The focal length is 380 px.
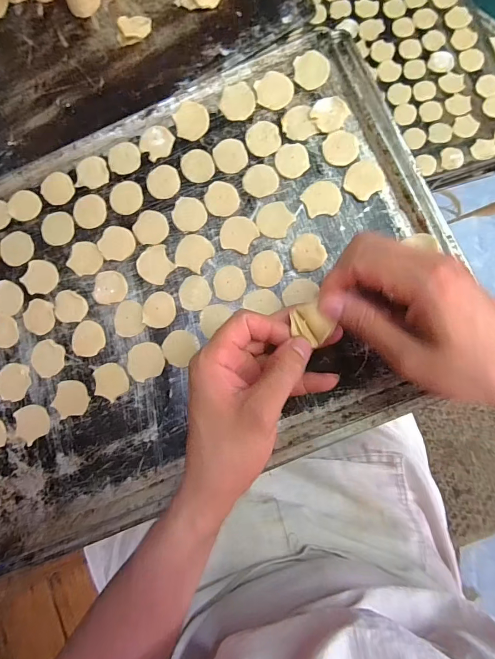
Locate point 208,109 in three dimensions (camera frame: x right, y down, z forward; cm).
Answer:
(-3.7, -20.5, 34.5)

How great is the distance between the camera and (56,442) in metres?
0.329

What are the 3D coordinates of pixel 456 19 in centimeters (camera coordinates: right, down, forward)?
(29.8, -44.9, 55.7)

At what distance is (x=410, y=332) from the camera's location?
0.245 meters

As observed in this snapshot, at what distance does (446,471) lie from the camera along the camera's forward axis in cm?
110.3

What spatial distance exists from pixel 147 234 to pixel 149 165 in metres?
0.066

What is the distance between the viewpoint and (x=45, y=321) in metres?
0.339

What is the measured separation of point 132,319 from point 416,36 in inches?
23.06

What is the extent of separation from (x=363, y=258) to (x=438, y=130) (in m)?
0.422

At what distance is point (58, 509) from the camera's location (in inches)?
12.72

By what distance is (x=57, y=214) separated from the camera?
1.139ft

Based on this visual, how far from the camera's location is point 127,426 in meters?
0.331

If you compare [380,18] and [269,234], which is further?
[380,18]

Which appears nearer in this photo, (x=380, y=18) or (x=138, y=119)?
(x=138, y=119)

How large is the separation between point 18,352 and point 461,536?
3.946ft

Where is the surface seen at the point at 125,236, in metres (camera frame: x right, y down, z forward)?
(-0.114, -0.087, 0.343)

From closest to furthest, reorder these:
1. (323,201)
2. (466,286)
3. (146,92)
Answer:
(466,286) → (323,201) → (146,92)

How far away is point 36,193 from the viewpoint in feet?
1.139

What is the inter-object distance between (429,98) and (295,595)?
63.1 cm

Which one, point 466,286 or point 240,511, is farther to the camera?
point 240,511

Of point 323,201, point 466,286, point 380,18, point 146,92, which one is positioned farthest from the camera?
point 380,18

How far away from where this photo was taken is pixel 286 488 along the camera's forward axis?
18.12 inches

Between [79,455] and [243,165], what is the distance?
297 mm
